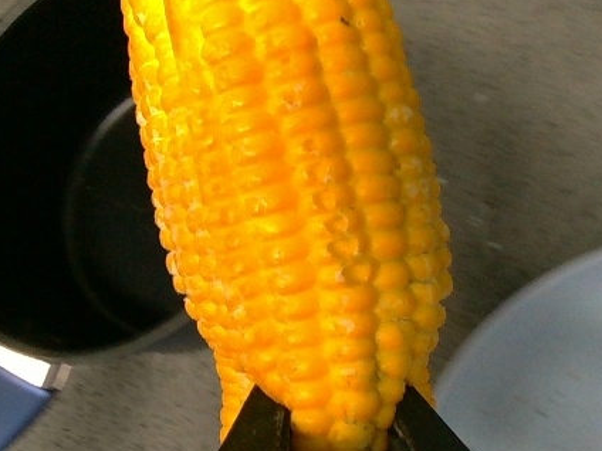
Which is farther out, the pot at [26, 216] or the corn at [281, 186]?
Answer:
The pot
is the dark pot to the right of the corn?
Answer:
No, it's on the left
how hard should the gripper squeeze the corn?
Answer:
Gently, so the kernels aren't crushed
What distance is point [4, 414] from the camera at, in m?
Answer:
0.207 m
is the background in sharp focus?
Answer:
No, it's blurry
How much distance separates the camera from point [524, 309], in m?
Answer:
0.209 m
